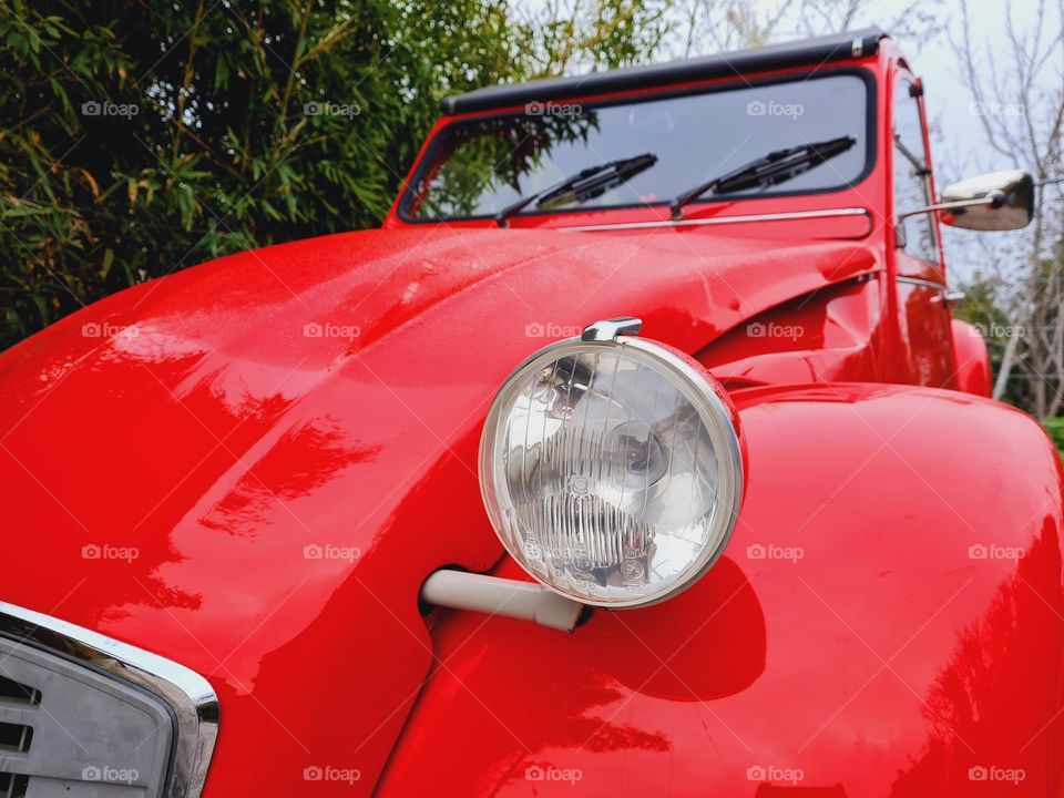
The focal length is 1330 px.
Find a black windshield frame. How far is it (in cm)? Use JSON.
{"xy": [642, 96], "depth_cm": 302.5}
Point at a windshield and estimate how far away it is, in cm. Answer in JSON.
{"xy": [644, 129], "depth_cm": 297.1}
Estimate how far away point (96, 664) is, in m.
1.753
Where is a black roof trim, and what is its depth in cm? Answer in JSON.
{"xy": [673, 71], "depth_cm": 299.6}
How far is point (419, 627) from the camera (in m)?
1.844
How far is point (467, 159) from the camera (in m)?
3.266
